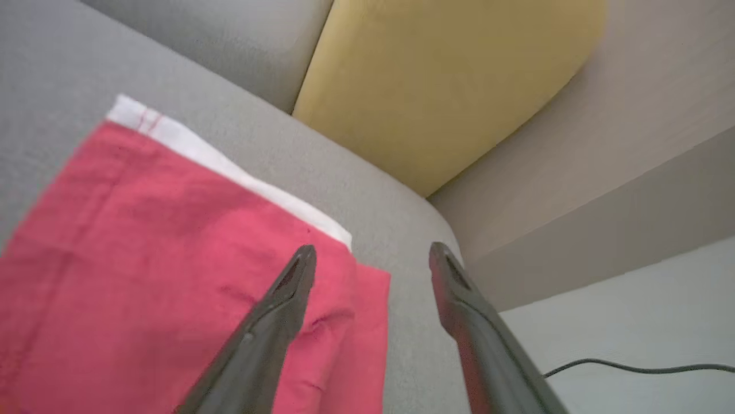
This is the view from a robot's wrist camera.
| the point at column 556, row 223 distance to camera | 14.5 inches |
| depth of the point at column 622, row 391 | 16.2 inches |
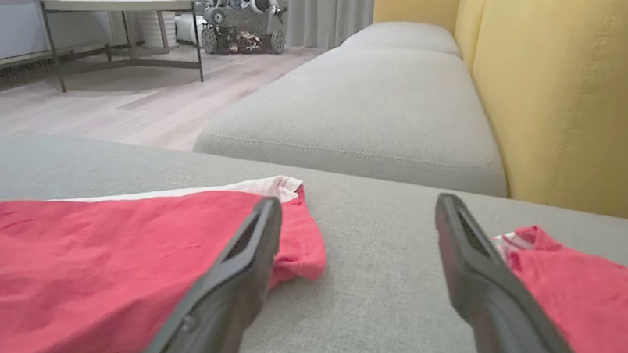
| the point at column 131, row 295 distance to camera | 9.1 inches |
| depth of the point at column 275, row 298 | 10.4 inches |
